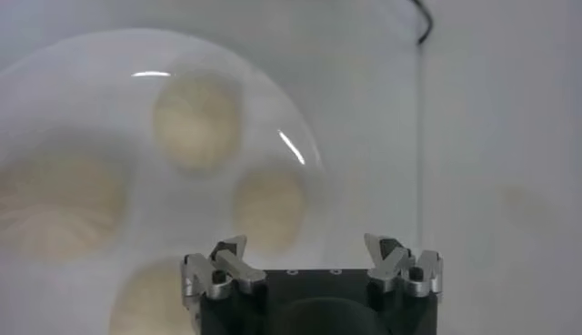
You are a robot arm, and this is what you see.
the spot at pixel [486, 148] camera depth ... 395 mm
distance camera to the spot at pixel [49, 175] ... 231 mm
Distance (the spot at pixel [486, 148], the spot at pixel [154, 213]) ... 408 mm
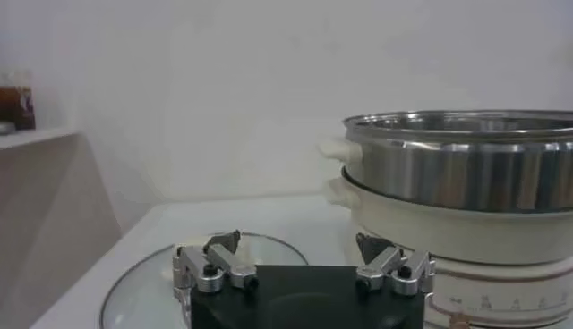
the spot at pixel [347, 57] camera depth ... 697 mm
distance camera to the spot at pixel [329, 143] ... 399 mm
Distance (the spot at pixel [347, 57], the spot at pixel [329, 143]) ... 385 mm
